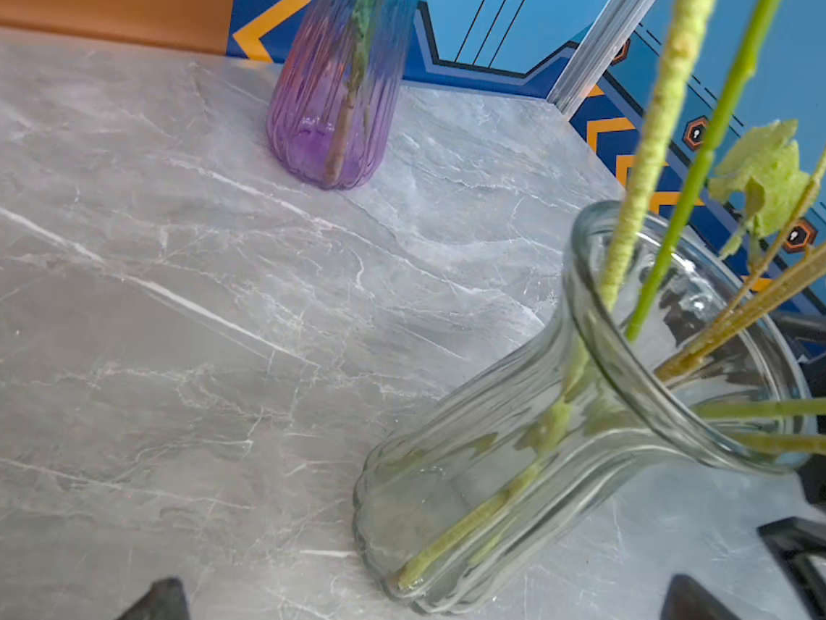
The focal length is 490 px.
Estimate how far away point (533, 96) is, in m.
0.86
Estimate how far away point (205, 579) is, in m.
0.24
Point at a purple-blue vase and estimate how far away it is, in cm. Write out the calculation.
Position in the image: (341, 74)
Edge pixels: (308, 8), (408, 47)
Apparent size = sqrt((408 - 308)^2 + (47 - 8)^2) = 107 px
True size: about 7.8 cm
Depth = focal length * true size / apparent size = 490 * 7.8 / 107 = 35.7 cm
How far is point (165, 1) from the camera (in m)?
0.46
